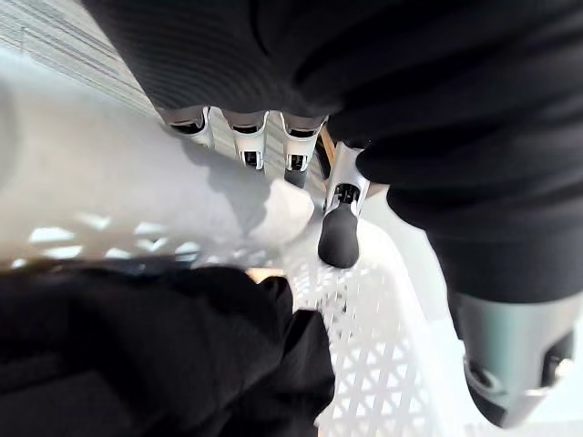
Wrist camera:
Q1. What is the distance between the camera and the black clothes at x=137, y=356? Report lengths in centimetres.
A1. Close to 8.4 centimetres.

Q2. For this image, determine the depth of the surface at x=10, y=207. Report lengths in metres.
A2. Looks like 0.070 metres.

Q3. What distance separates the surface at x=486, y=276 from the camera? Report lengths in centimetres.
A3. About 6.1 centimetres.

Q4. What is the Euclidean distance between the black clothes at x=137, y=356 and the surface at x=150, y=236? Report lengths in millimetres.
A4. approx 39 millimetres

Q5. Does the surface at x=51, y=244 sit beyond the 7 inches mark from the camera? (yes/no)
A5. no

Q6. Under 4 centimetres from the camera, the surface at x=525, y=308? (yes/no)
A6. no

